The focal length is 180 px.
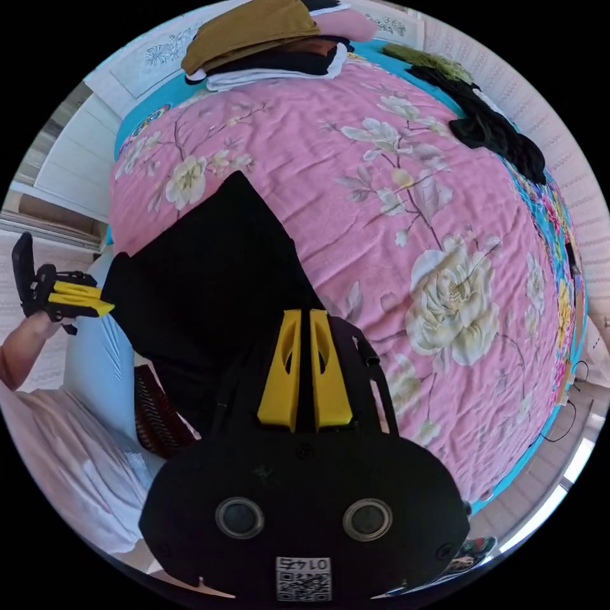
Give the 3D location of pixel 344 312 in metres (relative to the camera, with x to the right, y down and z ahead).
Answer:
(0.041, 0.000, 0.197)

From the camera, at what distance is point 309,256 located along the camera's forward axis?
0.198 metres

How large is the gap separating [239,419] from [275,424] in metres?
0.014

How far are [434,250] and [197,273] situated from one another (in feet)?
0.994

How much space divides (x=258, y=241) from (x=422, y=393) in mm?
275

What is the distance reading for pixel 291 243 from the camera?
0.193 metres

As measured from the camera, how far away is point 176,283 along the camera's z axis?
0.615 ft

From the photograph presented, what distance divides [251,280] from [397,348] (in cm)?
18.6

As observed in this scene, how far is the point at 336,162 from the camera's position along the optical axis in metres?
0.190

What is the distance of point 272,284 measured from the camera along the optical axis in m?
0.191

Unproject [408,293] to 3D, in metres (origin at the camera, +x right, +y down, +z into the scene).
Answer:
(0.123, -0.022, 0.197)

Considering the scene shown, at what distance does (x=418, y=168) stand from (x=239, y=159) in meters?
0.263

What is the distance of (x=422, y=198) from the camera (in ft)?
0.621

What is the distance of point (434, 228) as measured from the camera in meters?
0.191

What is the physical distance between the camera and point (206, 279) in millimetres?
188

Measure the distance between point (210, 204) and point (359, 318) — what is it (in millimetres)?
235

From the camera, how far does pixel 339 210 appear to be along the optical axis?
195 millimetres

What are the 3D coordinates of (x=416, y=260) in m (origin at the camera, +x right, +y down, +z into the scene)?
(0.138, -0.065, 0.196)
